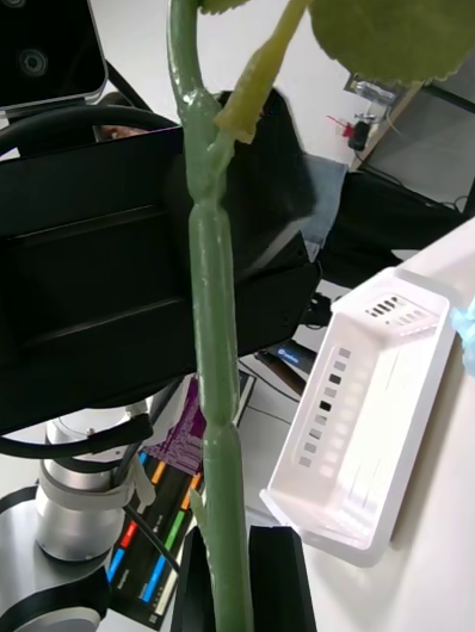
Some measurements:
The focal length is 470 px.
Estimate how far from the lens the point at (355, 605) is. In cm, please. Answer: Roughly 59.0 centimetres.
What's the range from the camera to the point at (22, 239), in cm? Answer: It's about 11.1 centimetres away.
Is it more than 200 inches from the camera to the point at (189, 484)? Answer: No.
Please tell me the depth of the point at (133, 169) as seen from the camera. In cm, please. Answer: Looks like 11.9 centimetres.
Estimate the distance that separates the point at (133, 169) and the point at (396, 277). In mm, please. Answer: 556 millimetres or so.
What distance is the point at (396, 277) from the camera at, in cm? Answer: Close to 62.2 centimetres.
